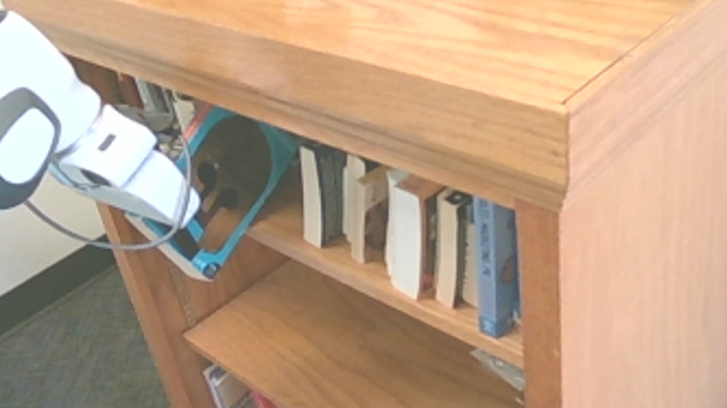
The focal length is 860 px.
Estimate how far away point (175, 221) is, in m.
0.84
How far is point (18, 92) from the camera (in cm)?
73.7
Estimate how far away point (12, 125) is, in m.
0.72
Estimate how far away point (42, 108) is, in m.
0.75
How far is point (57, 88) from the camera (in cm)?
77.6
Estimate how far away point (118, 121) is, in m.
0.83
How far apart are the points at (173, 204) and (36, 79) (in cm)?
17.0
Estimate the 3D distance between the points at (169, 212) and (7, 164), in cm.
16.3
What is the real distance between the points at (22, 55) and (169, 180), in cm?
17.3
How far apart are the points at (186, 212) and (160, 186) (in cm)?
4.1
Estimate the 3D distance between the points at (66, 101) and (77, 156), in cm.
5.5
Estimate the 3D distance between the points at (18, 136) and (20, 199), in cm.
5.5
